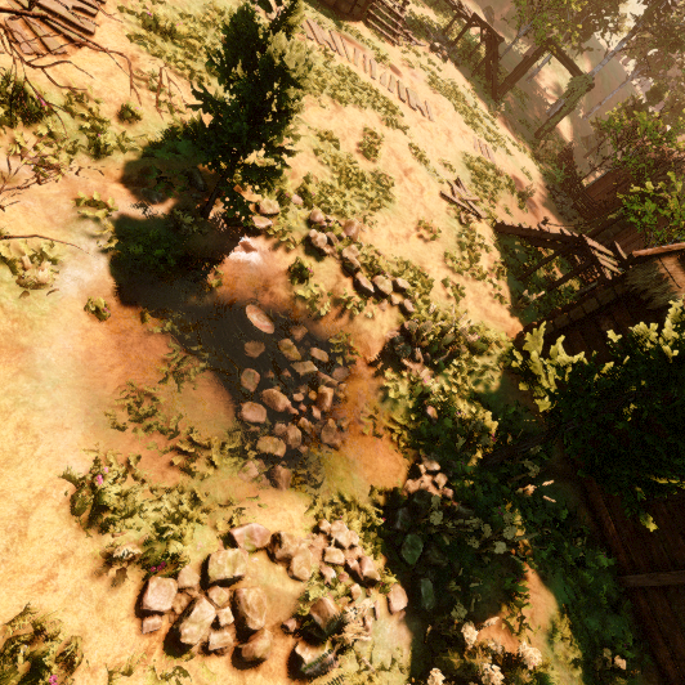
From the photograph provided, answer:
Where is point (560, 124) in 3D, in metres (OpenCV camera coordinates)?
(17.43, -17.40, 34.33)

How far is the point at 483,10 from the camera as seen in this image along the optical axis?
35.9 metres

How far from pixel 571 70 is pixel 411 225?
20184 millimetres

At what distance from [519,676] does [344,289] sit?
7810 millimetres

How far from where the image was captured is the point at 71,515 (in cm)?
492

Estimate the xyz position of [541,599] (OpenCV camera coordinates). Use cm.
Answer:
(383, 498, 793)

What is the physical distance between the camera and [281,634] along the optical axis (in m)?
5.58

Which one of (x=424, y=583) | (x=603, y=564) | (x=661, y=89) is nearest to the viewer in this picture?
(x=424, y=583)

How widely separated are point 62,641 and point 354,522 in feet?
13.8

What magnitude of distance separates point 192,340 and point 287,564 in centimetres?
437

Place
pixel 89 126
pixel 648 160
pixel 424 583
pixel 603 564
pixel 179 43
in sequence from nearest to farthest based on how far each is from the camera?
pixel 424 583
pixel 89 126
pixel 603 564
pixel 179 43
pixel 648 160

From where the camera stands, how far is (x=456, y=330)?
11.2 m

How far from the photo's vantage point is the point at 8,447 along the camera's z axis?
193 inches

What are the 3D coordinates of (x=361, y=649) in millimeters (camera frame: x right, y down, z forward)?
(279, 4692, 6128)

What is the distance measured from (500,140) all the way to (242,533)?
21473mm

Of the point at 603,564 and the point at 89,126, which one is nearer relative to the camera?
the point at 89,126

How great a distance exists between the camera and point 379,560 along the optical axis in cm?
704

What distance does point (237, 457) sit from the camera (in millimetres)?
6850

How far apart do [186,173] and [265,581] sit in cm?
774

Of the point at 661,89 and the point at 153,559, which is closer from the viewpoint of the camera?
the point at 153,559

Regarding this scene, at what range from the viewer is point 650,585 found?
8.30m

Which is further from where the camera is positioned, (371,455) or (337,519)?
(371,455)

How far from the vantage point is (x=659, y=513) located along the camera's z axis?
8.47m
